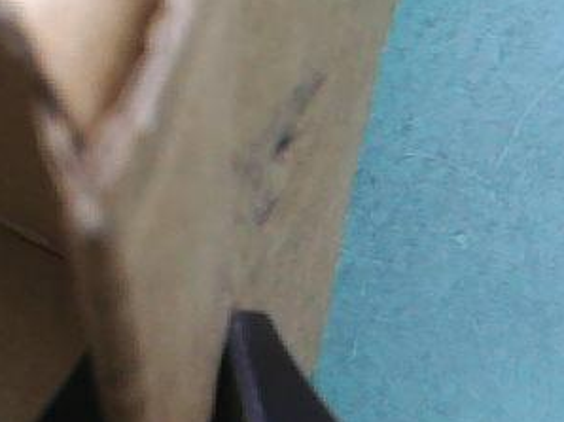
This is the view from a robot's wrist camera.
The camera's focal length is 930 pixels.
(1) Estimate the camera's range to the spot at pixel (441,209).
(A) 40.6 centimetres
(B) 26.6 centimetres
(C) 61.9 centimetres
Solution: (B) 26.6 centimetres
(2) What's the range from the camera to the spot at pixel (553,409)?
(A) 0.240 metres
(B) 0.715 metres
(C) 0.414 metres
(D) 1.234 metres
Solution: (A) 0.240 metres
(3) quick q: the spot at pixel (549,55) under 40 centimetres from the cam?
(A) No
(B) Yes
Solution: (B) Yes
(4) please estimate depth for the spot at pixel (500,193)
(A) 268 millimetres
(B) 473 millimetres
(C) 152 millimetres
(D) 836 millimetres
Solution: (A) 268 millimetres
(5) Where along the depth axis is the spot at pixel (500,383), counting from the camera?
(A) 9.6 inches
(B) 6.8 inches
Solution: (A) 9.6 inches
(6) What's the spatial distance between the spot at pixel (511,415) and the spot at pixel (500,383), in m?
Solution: 0.008 metres
